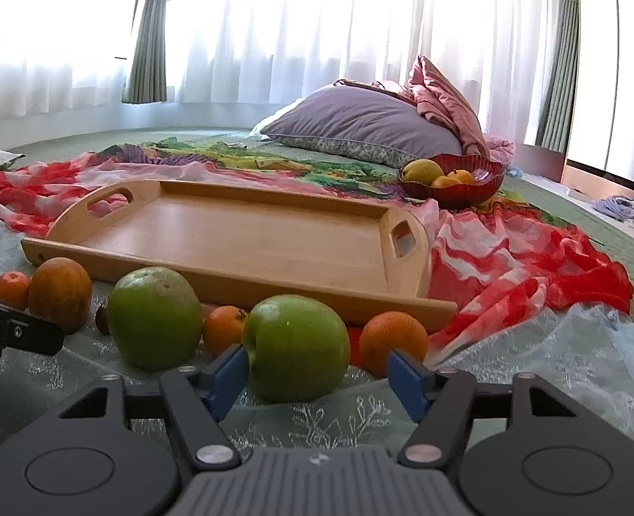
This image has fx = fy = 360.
Point (x=583, y=146) appears at a camera distance of 4.1 feet.
In the real scene, point (x=160, y=449) and point (x=300, y=398) are separated by 0.4 feet, point to point.
Of the two, point (x=404, y=35) and point (x=160, y=449), the one nearest the camera is point (x=160, y=449).
The picture puts point (x=300, y=398) at a depth of 0.5 feet.
The camera depth at point (x=371, y=215) is 1.5 feet.
As the crow flies, point (x=583, y=146) to point (x=404, y=35) is 3.4 feet.
From where the picture was taken, point (x=522, y=58) is about 4.7 feet away.
Along the camera's viewing axis, point (x=129, y=8) is 4.7 feet out.
